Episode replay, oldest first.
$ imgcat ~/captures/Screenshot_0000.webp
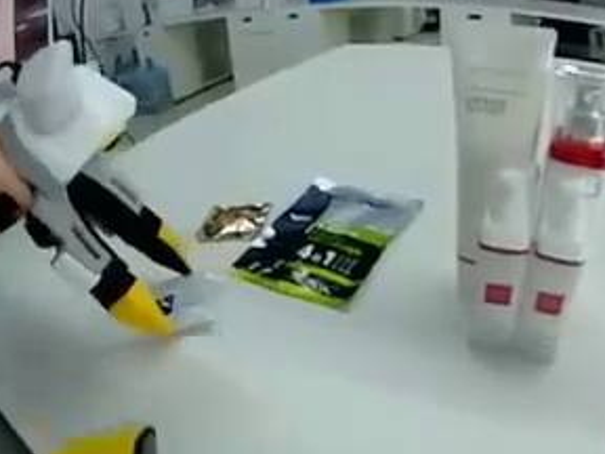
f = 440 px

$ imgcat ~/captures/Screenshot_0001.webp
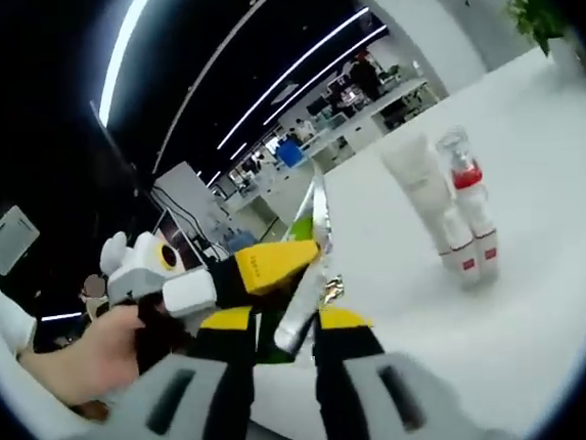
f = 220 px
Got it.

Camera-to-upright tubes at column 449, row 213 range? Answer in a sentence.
The upright tubes at column 449, row 213 sit about 16.6 cm away.
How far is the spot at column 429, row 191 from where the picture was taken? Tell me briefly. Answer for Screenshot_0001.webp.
Somewhere near 19.7 cm.
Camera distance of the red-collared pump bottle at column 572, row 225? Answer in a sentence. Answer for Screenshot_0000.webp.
I'd say 18.4 cm.
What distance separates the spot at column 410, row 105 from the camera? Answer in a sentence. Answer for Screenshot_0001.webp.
The camera is 250.6 cm from the spot at column 410, row 105.
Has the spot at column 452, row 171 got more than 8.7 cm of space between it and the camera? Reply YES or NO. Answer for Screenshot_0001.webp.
YES
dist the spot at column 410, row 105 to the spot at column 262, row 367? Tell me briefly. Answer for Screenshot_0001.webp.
Close to 344.1 cm.
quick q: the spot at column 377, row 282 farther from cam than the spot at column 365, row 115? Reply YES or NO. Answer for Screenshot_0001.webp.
NO
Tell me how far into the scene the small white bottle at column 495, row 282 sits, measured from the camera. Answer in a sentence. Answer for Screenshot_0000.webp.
It's 21.7 cm away.
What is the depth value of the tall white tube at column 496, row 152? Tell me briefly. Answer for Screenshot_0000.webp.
Estimated at 22.8 cm.
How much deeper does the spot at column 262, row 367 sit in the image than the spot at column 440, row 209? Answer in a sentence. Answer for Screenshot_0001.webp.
My estimate is 12.9 cm.
